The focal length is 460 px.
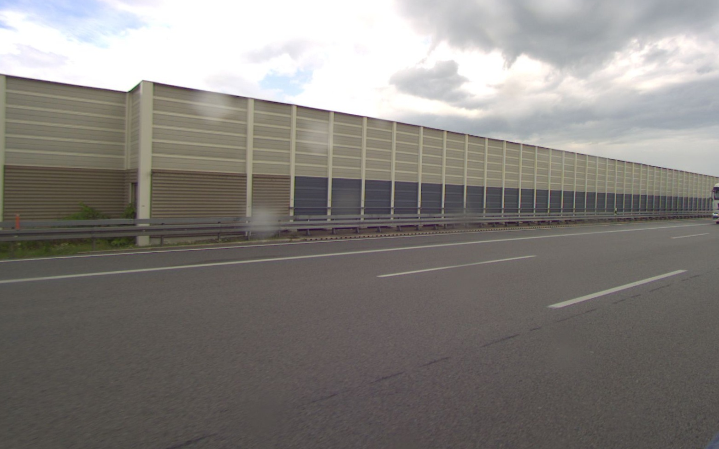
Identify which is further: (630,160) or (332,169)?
(630,160)

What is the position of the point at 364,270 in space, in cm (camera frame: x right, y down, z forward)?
(11, 97, 1023)

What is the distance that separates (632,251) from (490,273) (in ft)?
22.8

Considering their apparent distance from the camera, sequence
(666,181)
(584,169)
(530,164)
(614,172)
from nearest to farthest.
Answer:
(530,164) → (584,169) → (614,172) → (666,181)

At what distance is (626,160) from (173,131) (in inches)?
1602

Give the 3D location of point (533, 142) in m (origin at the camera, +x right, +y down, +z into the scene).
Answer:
(12.34, -5.57, 31.92)

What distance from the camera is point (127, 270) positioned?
33.2 feet

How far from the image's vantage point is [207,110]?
57.9 feet

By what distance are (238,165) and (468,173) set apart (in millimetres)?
14595

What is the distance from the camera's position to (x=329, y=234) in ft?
64.5

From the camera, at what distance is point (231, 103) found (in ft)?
59.7

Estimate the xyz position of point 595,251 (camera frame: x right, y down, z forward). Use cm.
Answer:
(721, 80, 1387)

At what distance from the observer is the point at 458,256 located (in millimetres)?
12635

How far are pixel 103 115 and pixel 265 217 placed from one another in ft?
24.2

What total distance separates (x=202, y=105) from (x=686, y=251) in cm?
1726

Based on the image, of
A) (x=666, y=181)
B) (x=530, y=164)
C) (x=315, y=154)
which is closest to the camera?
(x=315, y=154)

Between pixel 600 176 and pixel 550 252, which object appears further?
pixel 600 176

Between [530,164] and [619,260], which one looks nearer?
[619,260]

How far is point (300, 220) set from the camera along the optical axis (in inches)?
806

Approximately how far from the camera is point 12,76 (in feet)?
52.7

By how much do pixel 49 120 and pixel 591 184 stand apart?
37436 mm

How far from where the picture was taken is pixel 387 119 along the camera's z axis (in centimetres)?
2325

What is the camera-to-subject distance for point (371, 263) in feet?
37.0
